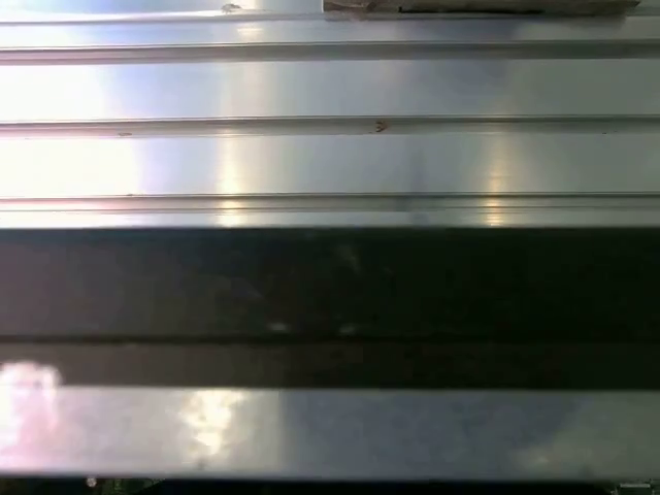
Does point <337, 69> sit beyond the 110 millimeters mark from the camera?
yes
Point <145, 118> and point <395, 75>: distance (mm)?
About 132 millimeters, straight-line.
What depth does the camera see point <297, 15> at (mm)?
213 millimeters, roughly.
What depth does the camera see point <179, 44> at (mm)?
It's 213 millimeters away.
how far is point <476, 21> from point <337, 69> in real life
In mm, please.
77 millimeters or so.
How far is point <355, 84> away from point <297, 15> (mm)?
I'd say 47 millimeters.
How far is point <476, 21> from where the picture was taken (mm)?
Roughly 212 millimeters.
